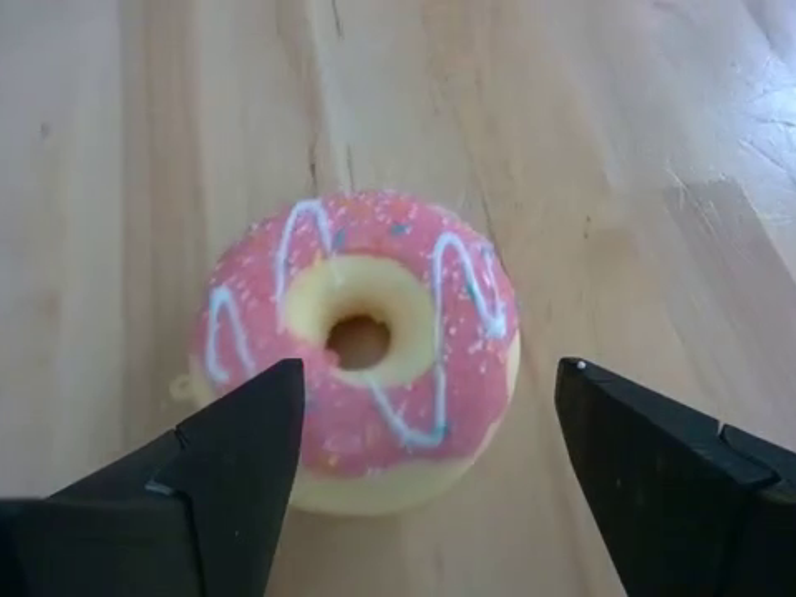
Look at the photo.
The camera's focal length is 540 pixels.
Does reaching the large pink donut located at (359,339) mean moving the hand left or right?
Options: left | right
left
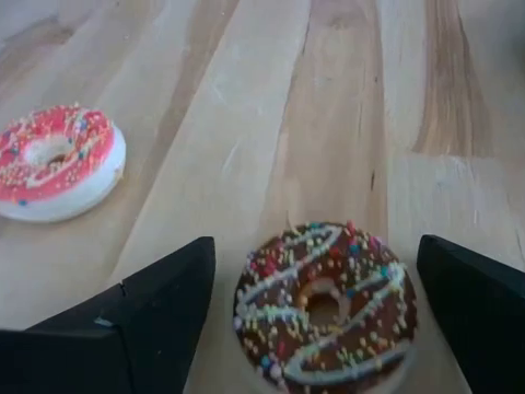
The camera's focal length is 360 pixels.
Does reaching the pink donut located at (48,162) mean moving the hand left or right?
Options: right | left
left
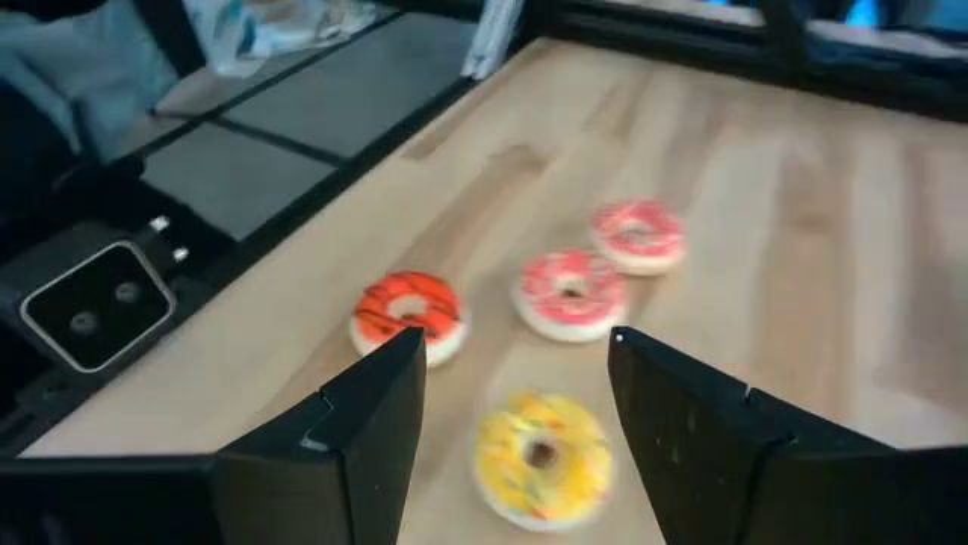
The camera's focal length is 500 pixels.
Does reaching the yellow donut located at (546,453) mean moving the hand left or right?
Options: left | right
right
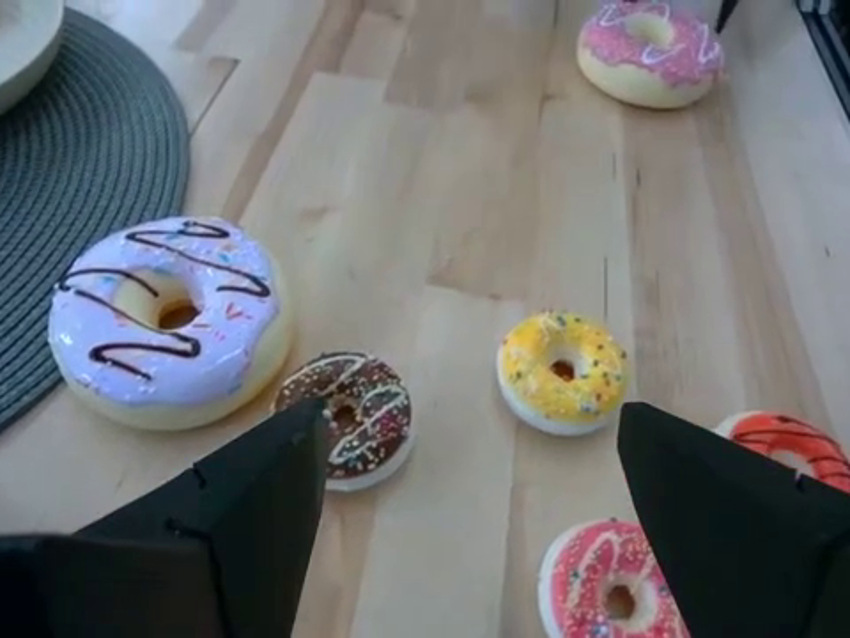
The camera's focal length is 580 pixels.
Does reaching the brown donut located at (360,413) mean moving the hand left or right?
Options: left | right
left
